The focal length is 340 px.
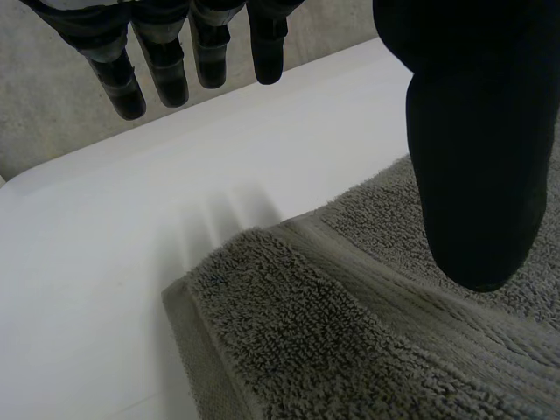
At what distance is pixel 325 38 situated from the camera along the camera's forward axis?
0.645 m

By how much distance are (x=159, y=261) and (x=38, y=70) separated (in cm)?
40.7

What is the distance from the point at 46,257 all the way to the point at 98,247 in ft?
0.200

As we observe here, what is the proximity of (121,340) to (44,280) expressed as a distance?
13.6cm

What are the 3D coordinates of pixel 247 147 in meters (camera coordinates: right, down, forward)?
(-0.046, -0.090, 0.473)

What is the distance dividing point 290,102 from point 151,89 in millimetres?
244

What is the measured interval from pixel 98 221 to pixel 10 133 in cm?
28.9

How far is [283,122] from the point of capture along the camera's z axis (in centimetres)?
50.0

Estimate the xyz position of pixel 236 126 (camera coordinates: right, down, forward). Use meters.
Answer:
(-0.067, -0.132, 0.524)

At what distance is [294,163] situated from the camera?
0.421 m

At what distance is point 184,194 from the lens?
425mm

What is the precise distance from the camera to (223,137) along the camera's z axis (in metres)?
0.508

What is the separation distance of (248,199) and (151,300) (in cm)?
14.8

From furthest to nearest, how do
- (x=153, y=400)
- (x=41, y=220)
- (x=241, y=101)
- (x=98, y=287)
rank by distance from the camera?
1. (x=241, y=101)
2. (x=41, y=220)
3. (x=98, y=287)
4. (x=153, y=400)

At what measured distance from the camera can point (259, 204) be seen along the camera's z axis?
0.379 meters

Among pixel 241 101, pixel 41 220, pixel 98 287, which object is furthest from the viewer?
pixel 241 101

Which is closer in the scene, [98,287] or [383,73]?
[98,287]

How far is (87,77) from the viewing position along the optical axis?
0.549 meters

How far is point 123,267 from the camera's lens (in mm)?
350

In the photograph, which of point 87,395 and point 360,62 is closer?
point 87,395

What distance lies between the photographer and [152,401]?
24.8 cm

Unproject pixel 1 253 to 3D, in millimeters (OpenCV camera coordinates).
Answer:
(-329, 48, 401)

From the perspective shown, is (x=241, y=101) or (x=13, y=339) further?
(x=241, y=101)
